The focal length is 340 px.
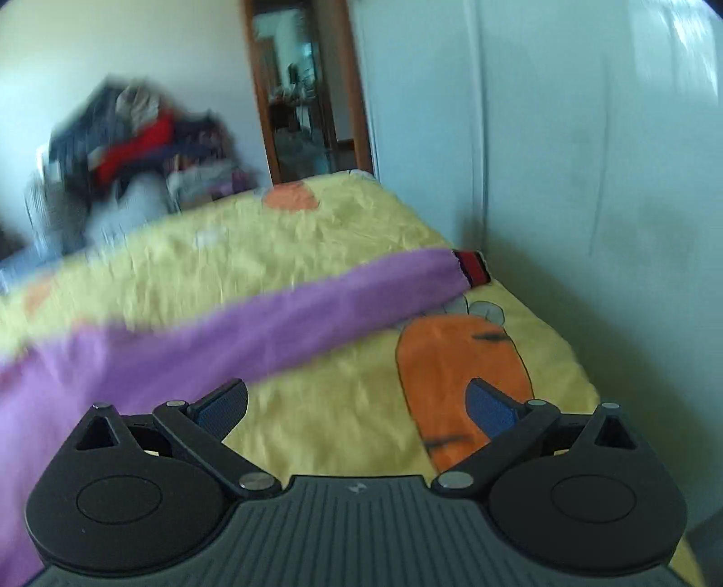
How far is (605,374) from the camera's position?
0.416m

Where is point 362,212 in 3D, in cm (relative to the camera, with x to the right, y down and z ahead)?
(0.2, -11.0, 44.7)

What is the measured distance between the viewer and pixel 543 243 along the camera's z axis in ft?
1.706

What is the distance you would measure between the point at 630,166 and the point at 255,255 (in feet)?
1.639

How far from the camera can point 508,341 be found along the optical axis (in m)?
0.224

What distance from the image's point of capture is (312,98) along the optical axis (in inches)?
141.66

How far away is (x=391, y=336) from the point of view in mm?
244

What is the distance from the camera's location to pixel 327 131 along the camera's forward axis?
3.684 m

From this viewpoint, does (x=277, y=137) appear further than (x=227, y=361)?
Yes

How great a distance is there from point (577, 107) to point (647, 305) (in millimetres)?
294

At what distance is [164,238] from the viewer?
1.660 feet

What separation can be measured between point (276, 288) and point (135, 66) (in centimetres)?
237.3

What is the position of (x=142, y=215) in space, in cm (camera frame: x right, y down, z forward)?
(-121.4, -44.2, 156.4)

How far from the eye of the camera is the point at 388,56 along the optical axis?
900 millimetres

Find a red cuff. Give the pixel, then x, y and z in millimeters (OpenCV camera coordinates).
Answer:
(472,266), at (97, -24, 285)

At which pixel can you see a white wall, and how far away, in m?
[588, 180], 0.395 m

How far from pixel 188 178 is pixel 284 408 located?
1.917 m

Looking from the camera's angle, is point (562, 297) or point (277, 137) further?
point (277, 137)

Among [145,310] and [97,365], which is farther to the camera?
[145,310]
